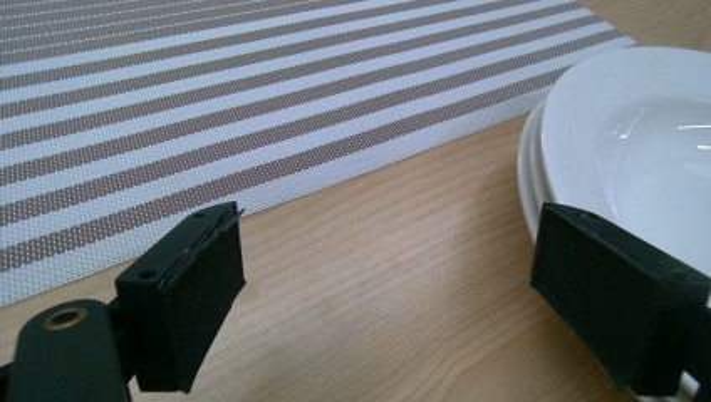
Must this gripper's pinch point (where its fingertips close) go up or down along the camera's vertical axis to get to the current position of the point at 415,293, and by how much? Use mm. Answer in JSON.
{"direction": "down", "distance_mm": 32}

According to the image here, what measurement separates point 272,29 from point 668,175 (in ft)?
0.812

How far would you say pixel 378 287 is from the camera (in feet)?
0.510

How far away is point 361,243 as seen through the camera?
166 mm

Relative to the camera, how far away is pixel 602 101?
16.4 centimetres

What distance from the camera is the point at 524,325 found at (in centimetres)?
15.3

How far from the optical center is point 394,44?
0.256m

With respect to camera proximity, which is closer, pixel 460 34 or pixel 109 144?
pixel 109 144

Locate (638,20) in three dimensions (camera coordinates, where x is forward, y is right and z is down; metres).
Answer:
(0.320, 0.250, -0.160)

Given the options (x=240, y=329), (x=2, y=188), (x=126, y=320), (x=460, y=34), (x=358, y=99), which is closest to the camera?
(x=126, y=320)

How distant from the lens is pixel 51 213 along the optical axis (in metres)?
0.156

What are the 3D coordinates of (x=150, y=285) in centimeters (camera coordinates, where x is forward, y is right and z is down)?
(6.1, -3.5, 1.4)

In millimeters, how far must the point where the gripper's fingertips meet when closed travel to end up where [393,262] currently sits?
54

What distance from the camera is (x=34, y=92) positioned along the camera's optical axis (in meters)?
0.193

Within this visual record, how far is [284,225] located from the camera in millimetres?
167

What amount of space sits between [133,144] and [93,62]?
0.074m

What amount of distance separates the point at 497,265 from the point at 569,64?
19.0 cm

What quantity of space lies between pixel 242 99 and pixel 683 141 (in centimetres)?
23.6

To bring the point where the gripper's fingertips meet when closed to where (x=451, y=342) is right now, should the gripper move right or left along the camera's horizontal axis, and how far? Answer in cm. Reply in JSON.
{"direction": "right", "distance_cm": 2.9}

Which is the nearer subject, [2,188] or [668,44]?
[2,188]

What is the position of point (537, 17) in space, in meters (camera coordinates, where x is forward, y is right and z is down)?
(0.303, 0.152, -0.154)

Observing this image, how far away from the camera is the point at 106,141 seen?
18.1 centimetres

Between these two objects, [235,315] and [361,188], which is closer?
[235,315]

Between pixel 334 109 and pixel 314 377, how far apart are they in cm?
14.2

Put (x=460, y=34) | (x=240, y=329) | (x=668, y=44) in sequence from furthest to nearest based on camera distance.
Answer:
(x=668, y=44) → (x=460, y=34) → (x=240, y=329)

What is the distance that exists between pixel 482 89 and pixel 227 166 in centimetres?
16.7

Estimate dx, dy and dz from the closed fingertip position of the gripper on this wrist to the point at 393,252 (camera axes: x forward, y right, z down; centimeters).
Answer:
(5.2, 0.7, 1.6)
